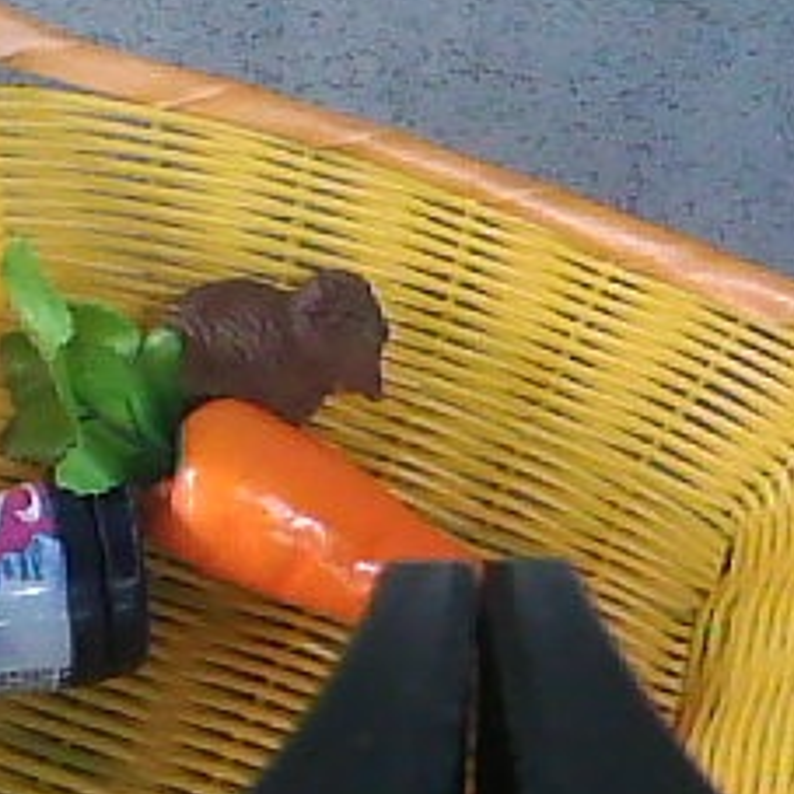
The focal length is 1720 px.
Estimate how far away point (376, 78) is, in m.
0.57
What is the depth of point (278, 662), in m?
0.43
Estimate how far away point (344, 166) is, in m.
0.46
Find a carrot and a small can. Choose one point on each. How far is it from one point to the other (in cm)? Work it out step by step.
Carrot: at (264, 501), depth ~ 39.9 cm
Small can: at (8, 589), depth ~ 37.9 cm
Gap across the image ~ 5.6 cm
Depth gap = 39.9 - 37.9 = 2.0 cm
Total distance = sqrt(gap across the image**2 + depth gap**2) = sqrt(5.6**2 + 2.0**2) = 5.9 cm
